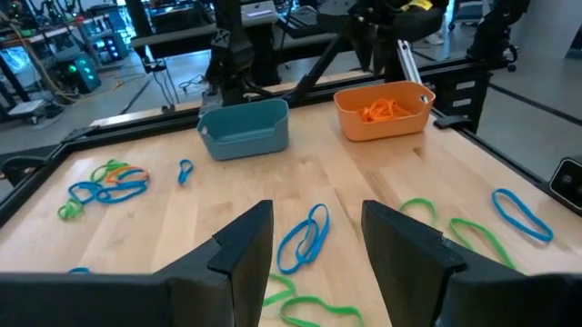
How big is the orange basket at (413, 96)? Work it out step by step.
True size ≈ 14.7 cm
Edges: (339, 117), (432, 103)
Size in pixels = √((432 − 339)² + (117 − 103)²) = 94 px
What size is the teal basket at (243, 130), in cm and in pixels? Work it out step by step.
True size ≈ 14.1 cm
Edges: (202, 137), (288, 122)
Size in pixels = √((288 − 202)² + (137 − 122)²) = 87 px
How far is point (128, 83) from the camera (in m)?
4.323
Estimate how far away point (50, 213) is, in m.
0.444
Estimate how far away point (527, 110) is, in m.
2.134
